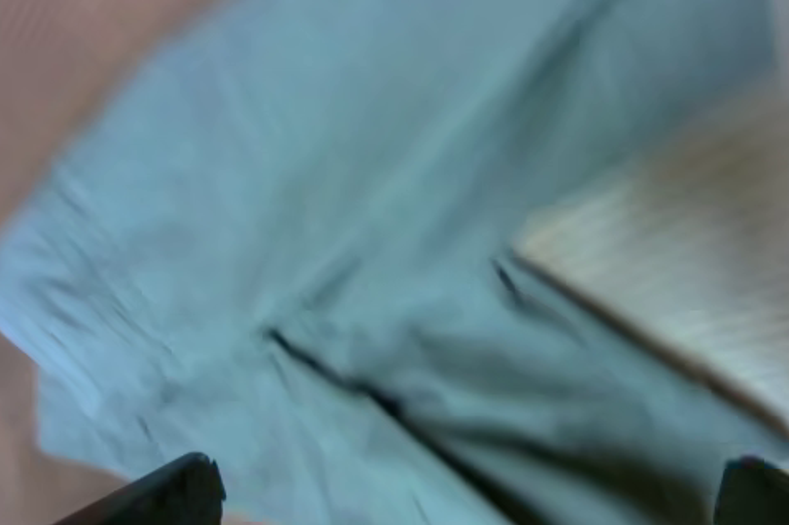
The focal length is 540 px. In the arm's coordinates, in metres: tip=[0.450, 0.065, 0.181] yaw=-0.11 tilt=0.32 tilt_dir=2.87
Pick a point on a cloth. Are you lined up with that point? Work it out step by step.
Cloth: pixel (266, 301)
Where the gripper would land: (591, 225)
Error right in the image: about -0.202 m
Error up in the image: about -0.070 m
Image right, in the arm's axes = (cos(yaw), sin(yaw)) = (cos(-0.11), sin(-0.11)) = (0.994, -0.110)
Image up, in the arm's axes = (-sin(yaw), cos(yaw)) = (0.110, 0.994)
Move = error right * image right + error up * image up = -0.202 * (0.994, -0.110) + (-0.070) * (0.110, 0.994) = (-0.208, -0.047) m
New position = tip + move = (0.450, 0.065) + (-0.208, -0.047) = (0.242, 0.018) m
Length of the move = sqrt((-0.208)^2 + (-0.047)^2) = 0.213 m
Lined up (within 0.02 m)? 0.213 >= 0.02, so no
